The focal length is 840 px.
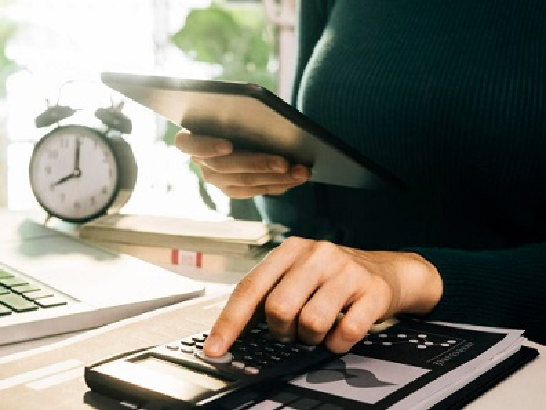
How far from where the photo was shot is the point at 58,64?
3.70 meters

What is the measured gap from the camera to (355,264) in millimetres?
601

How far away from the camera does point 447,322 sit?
0.70m

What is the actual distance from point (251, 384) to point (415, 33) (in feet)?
2.70

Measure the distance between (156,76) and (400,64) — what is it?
0.54 meters

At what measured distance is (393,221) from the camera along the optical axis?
3.92ft

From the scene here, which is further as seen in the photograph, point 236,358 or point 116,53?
point 116,53

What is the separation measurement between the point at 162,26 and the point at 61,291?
303 centimetres

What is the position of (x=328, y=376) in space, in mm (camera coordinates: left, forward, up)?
(-35, 525, -107)

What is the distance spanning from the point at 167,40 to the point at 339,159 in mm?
2852

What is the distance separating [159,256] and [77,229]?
0.16 m

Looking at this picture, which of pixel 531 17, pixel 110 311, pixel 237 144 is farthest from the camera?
pixel 531 17

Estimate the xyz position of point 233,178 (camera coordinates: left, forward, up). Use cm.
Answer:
(5, 103, 3)

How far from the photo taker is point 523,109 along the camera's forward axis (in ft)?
3.55

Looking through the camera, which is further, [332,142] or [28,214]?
[28,214]

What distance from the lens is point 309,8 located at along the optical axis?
139 centimetres

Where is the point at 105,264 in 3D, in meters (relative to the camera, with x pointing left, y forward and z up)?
(0.18, 0.88, -0.06)

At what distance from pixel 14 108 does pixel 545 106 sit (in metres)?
3.11

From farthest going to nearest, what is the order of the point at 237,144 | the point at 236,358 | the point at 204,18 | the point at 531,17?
the point at 204,18 → the point at 531,17 → the point at 237,144 → the point at 236,358

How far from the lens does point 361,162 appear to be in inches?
31.3

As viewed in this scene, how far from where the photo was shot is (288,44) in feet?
9.89

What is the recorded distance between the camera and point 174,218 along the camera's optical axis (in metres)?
1.09

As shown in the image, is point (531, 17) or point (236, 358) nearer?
point (236, 358)
